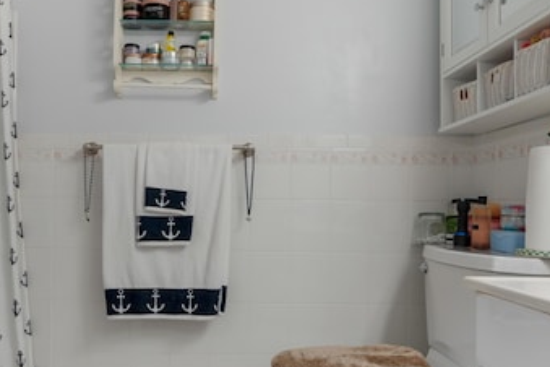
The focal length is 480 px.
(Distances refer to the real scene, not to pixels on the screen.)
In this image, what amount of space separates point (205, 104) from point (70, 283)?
0.84 m

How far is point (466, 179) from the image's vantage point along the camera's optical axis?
1916mm

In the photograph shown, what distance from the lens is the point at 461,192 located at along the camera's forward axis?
1.91 m

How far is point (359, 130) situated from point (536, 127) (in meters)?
0.54

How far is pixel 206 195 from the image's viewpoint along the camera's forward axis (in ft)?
5.52

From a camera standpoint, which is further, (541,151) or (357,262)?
(357,262)

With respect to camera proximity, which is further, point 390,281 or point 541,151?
point 390,281

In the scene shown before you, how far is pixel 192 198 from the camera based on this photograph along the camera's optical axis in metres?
1.67

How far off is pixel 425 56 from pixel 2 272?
1689mm

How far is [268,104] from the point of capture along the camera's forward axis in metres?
1.83

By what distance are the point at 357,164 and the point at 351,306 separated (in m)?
0.53

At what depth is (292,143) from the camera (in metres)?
1.83

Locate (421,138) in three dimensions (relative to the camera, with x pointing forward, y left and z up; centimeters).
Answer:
(190, -52, 16)

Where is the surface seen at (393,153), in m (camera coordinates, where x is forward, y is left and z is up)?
(1.88, -0.42, 0.10)

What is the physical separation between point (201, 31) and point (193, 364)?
124 centimetres

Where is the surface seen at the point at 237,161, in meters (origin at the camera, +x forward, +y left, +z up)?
(1.80, 0.15, 0.08)

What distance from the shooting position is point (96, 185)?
1.71 meters

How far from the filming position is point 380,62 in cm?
189

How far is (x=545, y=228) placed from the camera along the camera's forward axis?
137 cm

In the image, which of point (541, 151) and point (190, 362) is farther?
point (190, 362)

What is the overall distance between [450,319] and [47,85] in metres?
1.61
